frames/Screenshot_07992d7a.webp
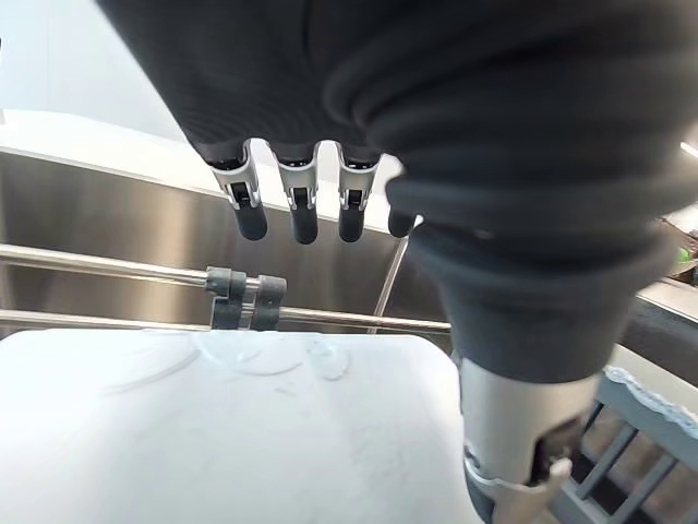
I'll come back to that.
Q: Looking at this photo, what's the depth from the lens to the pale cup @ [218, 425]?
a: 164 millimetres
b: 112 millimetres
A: b
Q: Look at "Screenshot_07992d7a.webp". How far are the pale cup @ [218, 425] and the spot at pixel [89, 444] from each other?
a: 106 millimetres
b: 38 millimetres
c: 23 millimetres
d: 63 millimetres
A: b
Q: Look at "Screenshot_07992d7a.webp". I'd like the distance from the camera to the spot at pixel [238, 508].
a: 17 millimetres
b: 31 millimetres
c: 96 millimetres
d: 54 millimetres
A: c
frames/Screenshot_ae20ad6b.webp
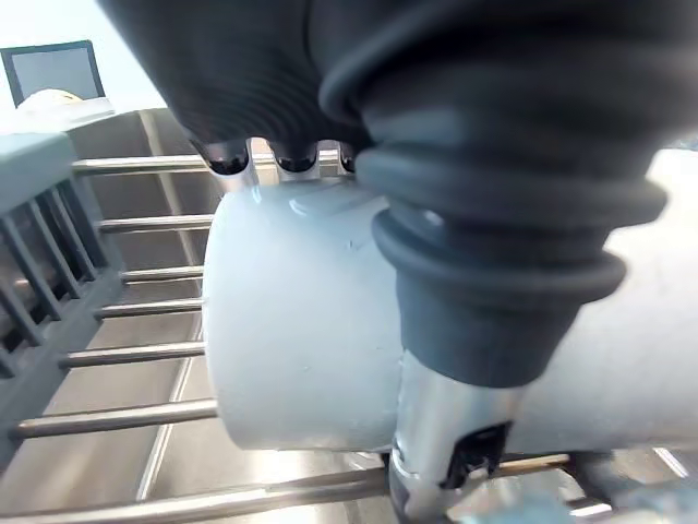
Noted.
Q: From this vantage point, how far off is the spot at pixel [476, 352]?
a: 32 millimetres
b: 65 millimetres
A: b
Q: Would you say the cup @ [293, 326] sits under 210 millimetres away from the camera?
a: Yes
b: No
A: a
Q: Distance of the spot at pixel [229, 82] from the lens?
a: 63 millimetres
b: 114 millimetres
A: a
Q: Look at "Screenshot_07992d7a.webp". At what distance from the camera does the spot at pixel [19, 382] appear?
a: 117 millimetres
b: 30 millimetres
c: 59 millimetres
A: a
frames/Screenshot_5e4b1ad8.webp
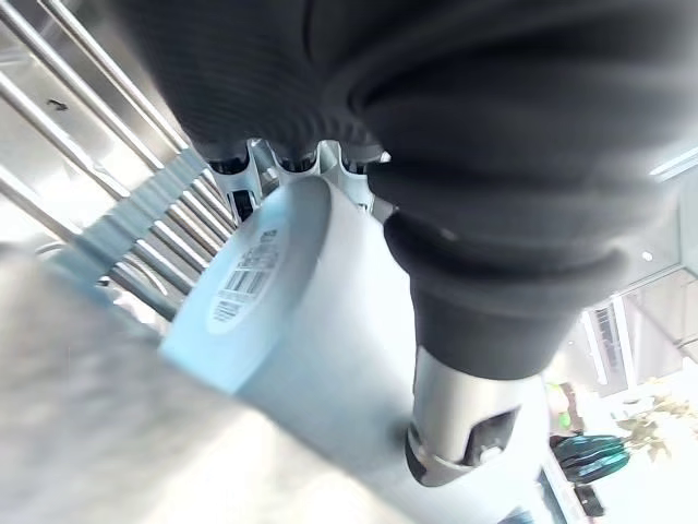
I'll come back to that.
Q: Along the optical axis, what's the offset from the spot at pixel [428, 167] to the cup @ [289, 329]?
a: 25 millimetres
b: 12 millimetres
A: a
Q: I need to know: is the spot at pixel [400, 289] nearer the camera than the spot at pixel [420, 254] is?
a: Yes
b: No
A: b
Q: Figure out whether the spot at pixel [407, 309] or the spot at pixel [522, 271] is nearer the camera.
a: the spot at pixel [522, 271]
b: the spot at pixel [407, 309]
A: a
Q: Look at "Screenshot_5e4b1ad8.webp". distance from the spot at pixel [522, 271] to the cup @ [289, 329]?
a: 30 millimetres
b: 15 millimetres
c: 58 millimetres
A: c
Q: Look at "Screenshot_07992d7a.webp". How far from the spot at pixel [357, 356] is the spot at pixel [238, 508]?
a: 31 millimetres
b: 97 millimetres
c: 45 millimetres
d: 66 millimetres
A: d
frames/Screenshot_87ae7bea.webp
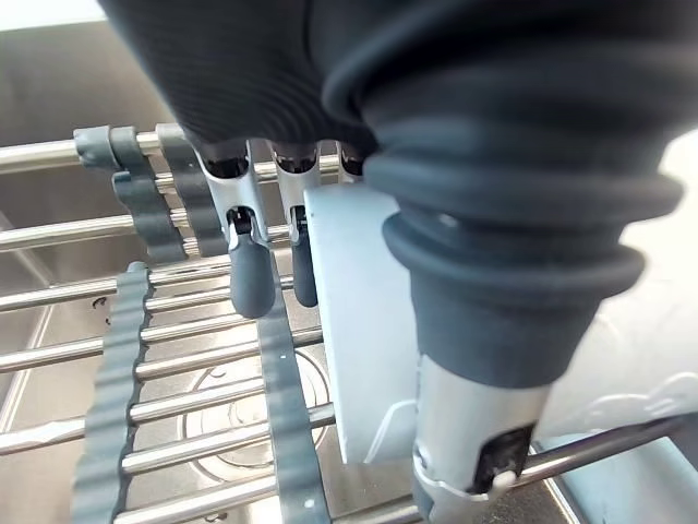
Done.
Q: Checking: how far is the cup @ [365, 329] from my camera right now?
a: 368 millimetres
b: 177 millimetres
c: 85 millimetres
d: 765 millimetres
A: c
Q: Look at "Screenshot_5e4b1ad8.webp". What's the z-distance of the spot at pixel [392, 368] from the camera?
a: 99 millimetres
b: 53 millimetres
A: a
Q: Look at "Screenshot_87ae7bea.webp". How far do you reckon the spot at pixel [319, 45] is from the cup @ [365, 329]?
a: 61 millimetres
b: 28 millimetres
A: a
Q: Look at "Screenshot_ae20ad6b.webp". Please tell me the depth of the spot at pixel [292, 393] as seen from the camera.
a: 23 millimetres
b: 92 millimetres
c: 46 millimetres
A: b
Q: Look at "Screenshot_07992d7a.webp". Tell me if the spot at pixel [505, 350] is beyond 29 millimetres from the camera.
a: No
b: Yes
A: b
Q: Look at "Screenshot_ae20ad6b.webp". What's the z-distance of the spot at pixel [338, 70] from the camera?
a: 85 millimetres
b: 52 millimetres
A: b
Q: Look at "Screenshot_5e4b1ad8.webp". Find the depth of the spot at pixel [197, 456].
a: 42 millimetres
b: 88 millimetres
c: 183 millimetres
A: b
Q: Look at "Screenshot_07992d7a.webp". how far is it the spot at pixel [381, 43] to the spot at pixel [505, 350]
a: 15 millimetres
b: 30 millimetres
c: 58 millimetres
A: c
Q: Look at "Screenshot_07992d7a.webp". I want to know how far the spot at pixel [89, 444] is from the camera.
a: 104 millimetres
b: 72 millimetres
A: a
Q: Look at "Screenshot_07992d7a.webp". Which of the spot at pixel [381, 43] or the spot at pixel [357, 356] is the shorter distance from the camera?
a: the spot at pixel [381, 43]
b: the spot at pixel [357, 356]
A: a
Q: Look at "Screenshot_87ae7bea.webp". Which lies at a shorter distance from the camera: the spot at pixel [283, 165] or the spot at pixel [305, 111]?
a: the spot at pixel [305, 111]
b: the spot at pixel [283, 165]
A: a
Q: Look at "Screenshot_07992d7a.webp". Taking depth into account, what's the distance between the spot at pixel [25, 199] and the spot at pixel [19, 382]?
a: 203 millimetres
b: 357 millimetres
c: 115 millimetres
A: a
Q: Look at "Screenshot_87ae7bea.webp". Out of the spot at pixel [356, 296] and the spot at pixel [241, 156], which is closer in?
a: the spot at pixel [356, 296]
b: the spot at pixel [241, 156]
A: a
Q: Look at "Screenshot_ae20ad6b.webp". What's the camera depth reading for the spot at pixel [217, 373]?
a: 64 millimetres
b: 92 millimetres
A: b
